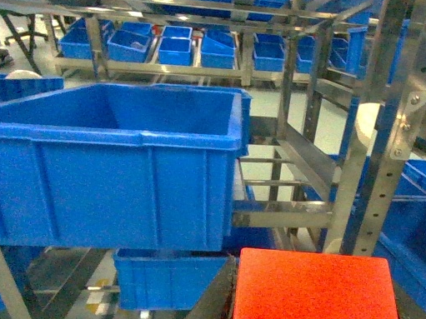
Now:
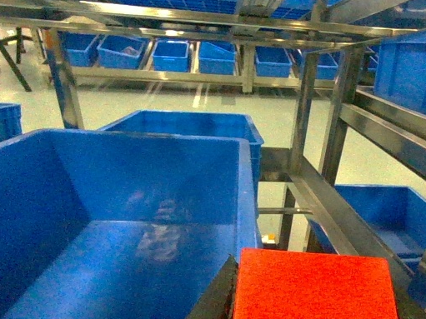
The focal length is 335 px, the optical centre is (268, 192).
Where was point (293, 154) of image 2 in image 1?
[279, 123]
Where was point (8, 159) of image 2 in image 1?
[83, 98]
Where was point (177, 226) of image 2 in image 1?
hidden
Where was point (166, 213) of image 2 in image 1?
hidden
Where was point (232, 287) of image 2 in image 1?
on the gripper
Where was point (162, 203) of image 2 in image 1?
hidden
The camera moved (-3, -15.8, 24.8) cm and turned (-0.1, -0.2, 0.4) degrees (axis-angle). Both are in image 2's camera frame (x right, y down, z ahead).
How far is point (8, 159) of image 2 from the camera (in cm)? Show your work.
Same point in image 1: (83, 98)
Lens distortion: small
Without the rotation = (83, 98) rotated by (0.1, 0.2, -0.4) degrees = (84, 99)
Disparity in x = 84 − 8 = 76 px
Pixels from centre = 84 − 268 = -184 px
Depth = (focal length × move right − pixels from centre × move ahead) / disparity = (335 × (-3) − (-184) × 24.8) / 76 = (-1005 − (-4563.2)) / 76 = 3558.2 / 76 = 46.8 cm
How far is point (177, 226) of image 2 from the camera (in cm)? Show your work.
Same point in image 1: hidden, so can't triangulate
Depth ≈ 61.7 cm
